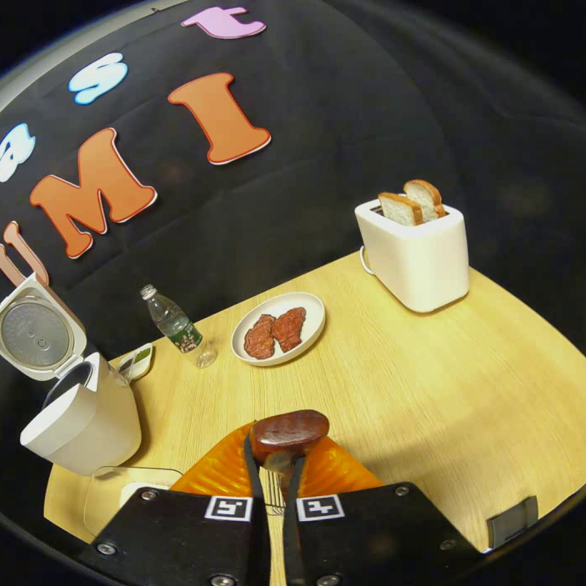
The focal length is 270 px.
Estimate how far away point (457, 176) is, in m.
0.539
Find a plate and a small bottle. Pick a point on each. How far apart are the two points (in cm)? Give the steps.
Plate: at (278, 305), depth ≈ 57.2 cm
Small bottle: at (178, 330), depth ≈ 49.0 cm
Offset across the image ≈ 20.2 cm
Depth offset = 57.2 - 49.0 = 8.2 cm
Distance = √(offset across the image² + depth offset²) = √(20.2² + 8.2²) = 21.8 cm
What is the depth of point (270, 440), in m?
0.101
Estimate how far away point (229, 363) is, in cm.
50.3
